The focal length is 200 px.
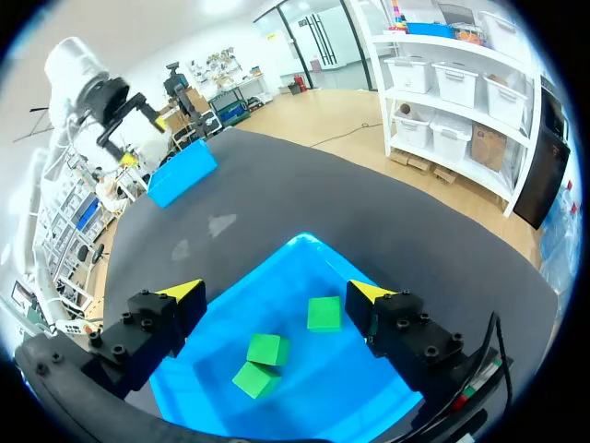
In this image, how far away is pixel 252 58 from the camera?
10.830ft

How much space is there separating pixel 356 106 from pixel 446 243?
8.714 feet

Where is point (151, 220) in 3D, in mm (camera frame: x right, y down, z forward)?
(-402, 15, 501)

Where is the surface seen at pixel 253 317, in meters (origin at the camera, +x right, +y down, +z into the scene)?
(-0.031, 0.109, 0.186)

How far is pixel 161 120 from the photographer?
30.7 centimetres

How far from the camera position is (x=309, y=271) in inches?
7.82

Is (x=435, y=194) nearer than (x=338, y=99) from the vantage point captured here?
Yes

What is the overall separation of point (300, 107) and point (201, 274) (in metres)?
3.186

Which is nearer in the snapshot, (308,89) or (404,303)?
(404,303)

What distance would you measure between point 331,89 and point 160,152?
3.604m

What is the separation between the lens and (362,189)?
282 millimetres

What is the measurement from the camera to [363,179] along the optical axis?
29.6 cm

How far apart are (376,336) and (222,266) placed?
0.256m

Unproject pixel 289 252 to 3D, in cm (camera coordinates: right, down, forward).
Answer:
(0.6, 3.3, 17.4)

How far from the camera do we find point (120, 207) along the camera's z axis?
254.3cm

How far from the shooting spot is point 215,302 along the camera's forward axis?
0.161 m

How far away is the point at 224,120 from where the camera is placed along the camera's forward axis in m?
3.459

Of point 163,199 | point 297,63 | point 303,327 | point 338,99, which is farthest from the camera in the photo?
point 297,63

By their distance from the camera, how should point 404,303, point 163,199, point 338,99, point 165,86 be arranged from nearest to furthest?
point 404,303, point 163,199, point 165,86, point 338,99

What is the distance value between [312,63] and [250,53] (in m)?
1.454

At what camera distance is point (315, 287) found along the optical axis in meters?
0.202

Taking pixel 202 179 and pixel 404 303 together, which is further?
pixel 202 179

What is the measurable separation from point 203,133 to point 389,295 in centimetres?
271.7
